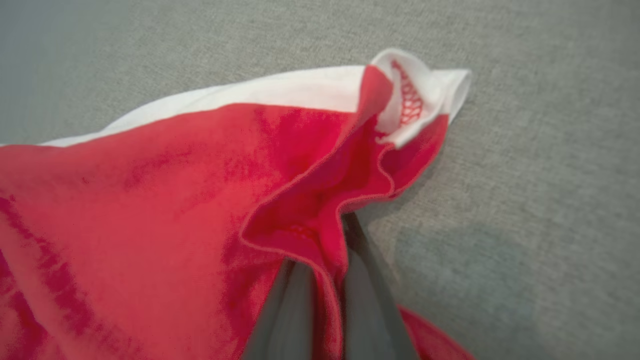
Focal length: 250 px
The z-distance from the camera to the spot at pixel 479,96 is 3.6in.
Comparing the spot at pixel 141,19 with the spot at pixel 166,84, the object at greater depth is the spot at pixel 141,19.
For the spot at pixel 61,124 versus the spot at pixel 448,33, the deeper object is the spot at pixel 61,124.
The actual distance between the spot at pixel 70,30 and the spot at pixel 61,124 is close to 4.3in.
